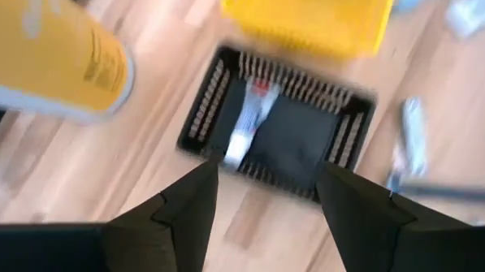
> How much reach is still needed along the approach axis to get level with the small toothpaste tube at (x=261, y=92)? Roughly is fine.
about 18 centimetres
